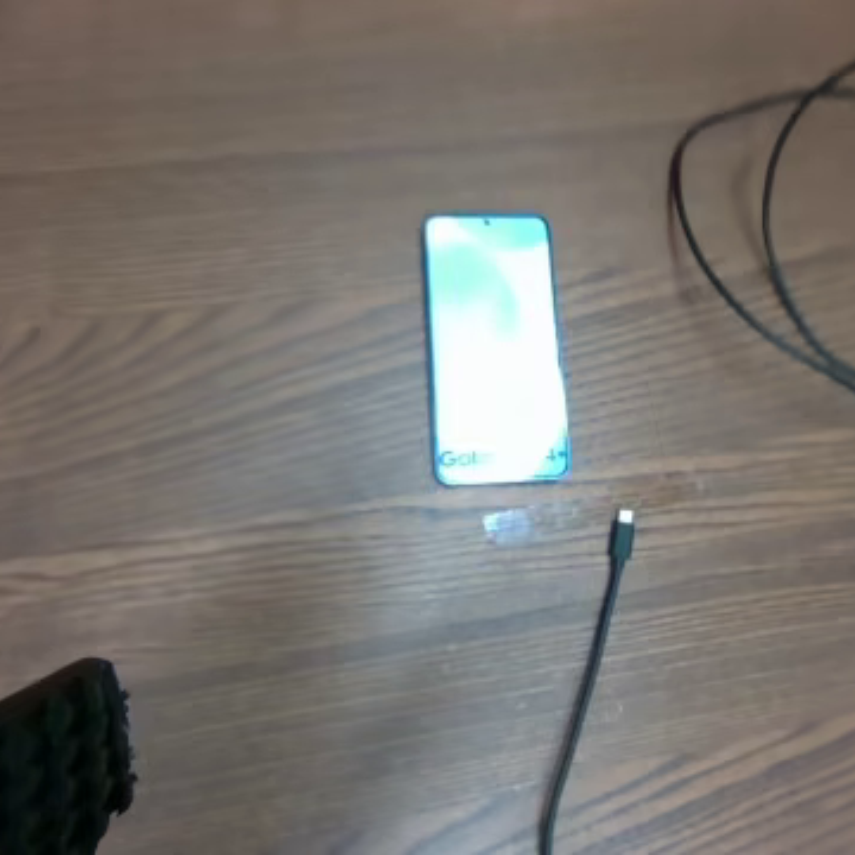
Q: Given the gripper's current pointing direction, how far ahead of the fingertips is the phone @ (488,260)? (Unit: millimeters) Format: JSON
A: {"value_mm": 379}
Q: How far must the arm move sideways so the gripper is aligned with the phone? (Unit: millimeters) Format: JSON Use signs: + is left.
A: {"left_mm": 6}
